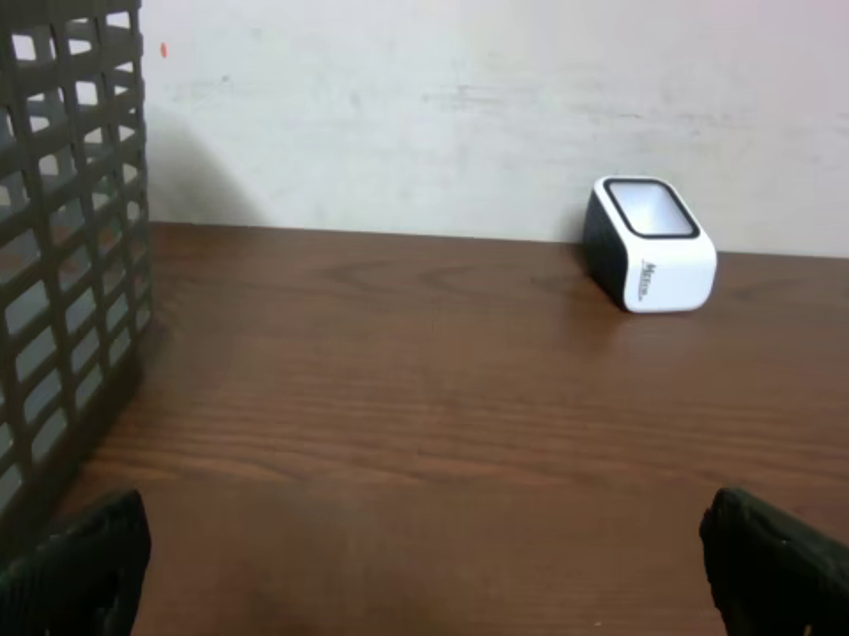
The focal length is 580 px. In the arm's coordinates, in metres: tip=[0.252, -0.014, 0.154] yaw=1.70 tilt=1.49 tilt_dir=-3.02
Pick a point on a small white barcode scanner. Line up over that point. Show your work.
Small white barcode scanner: pixel (651, 253)
Where the gripper would land: below the image
Offset right in the image ≈ 0.202 m
Offset up in the image ≈ 0.374 m
Image right, in the arm's axes = (cos(yaw), sin(yaw)) = (cos(1.70), sin(1.70)) = (-0.129, 0.992)
Image up, in the arm's axes = (-sin(yaw), cos(yaw)) = (-0.992, -0.129)
Move = offset right * image right + offset up * image up = 0.202 * (-0.129, 0.992) + 0.374 * (-0.992, -0.129) = (-0.397, 0.152) m
Target = tip + move = (0.252, -0.014) + (-0.397, 0.152) = (-0.145, 0.138) m
Length of the move = sqrt((-0.397)^2 + 0.152^2) = 0.425 m
Lined up before moving (within 0.02 m)? 0.425 >= 0.02, so no
